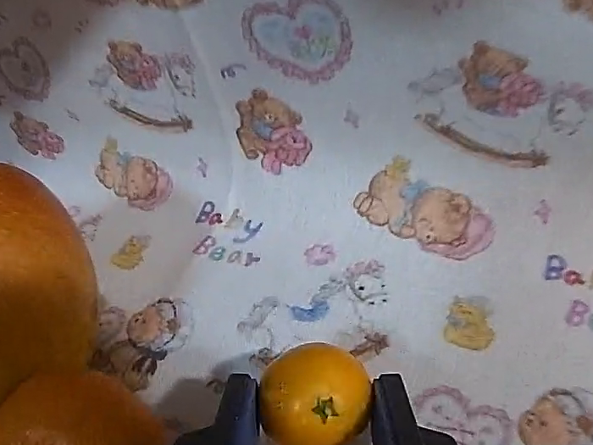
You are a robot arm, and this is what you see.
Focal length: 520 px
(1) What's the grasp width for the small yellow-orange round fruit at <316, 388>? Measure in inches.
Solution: 1.0 in
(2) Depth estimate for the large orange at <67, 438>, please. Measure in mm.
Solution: 103 mm or so.
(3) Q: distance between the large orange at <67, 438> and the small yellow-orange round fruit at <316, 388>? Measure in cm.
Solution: It's about 5.8 cm.
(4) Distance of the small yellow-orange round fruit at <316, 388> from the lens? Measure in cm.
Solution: Estimated at 10.9 cm.
